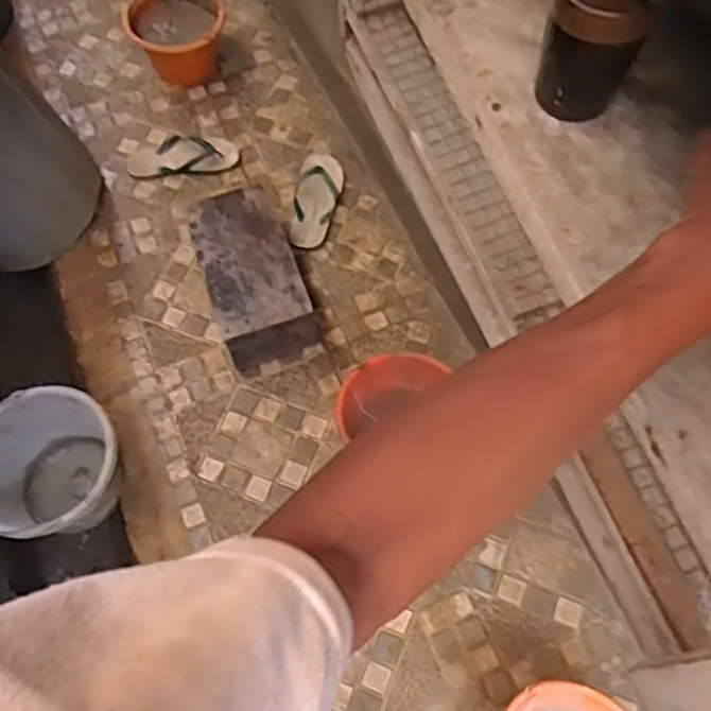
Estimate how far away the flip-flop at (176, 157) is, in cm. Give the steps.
Edge pixels: (126, 161), (239, 151)
True size ≈ 25.9 cm
Size in the image = √((239 − 126)² + (161 − 151)²) = 113 px
Focal length ≈ 760 px
Depth = focal length × true size ÷ size in the image = 760 × 25.9 ÷ 113 = 174.2 cm
